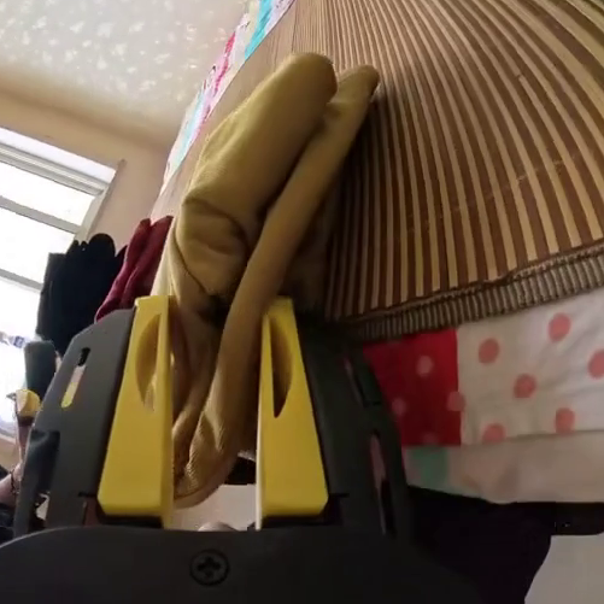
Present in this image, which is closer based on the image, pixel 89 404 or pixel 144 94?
pixel 89 404

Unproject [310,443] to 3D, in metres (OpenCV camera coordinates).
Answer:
(0.003, 0.031, 0.073)

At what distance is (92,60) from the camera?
53.47 inches

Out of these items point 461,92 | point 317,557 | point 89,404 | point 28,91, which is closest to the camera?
point 317,557

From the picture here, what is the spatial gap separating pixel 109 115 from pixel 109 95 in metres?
0.159

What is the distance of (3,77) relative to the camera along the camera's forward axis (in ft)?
4.281

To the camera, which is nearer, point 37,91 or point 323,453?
point 323,453

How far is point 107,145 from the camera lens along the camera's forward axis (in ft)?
5.894

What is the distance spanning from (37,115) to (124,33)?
0.895 m

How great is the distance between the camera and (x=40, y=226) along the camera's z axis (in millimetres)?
1631

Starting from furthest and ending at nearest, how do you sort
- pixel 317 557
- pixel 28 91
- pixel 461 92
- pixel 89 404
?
pixel 28 91 > pixel 461 92 > pixel 89 404 > pixel 317 557

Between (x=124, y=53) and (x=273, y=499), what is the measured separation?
2.083m

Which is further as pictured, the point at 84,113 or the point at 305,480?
the point at 84,113

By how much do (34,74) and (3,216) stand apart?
945mm

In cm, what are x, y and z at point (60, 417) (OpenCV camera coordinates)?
(-5.5, 2.8, 6.2)

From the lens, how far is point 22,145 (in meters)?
1.542

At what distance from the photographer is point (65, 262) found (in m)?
0.798

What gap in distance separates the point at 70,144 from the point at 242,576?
239.0cm

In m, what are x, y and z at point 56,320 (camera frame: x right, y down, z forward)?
(-0.647, 0.048, 0.737)

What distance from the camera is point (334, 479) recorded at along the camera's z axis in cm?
6.7

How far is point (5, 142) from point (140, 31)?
121.7cm

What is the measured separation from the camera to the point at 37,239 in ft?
5.273

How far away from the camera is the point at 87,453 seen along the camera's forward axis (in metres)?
0.057
